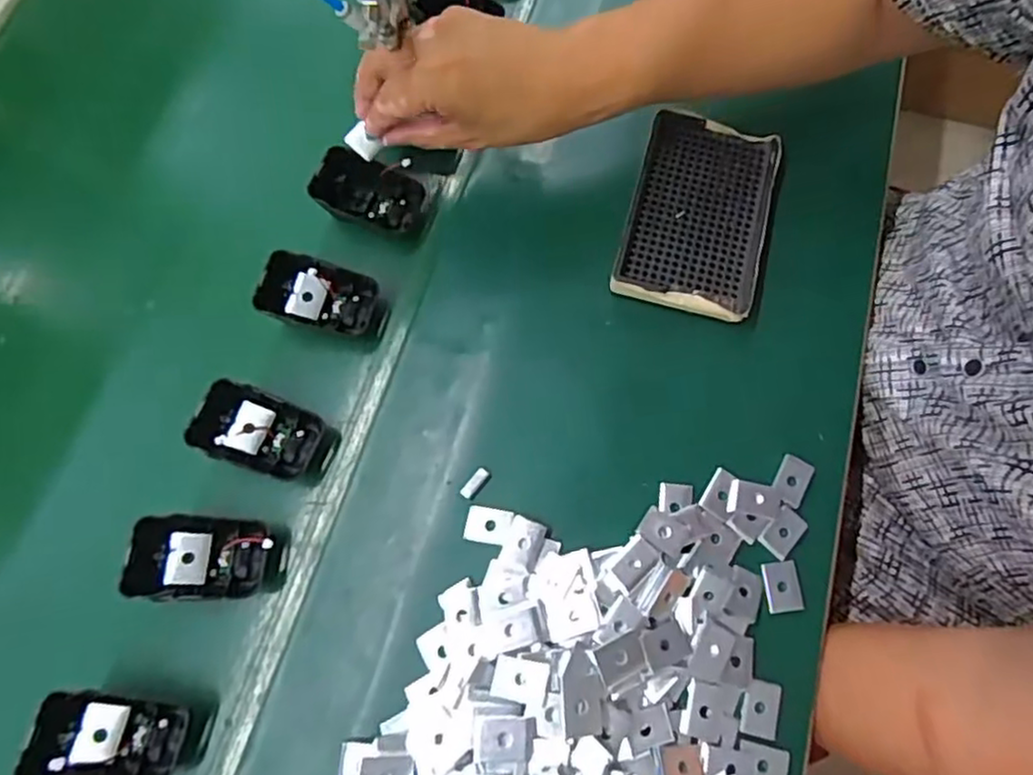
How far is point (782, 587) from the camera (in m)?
0.401
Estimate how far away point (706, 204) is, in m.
0.465
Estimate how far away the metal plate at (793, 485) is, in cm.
42.4
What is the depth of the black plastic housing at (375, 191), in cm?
46.4
